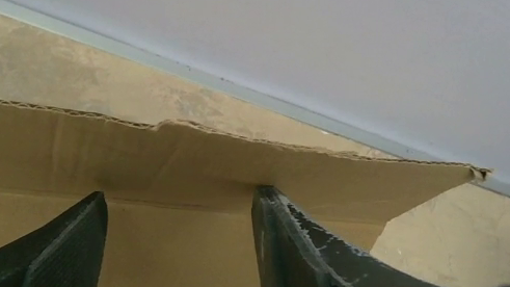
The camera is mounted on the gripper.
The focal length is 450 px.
Q1. The cardboard at (21, 156) sideways from the fingers: how far (cm)? Use a full sentence.
A1. The arm's lateral step to align the jaws with the cardboard at (21, 156) is 5 centimeters to the left.

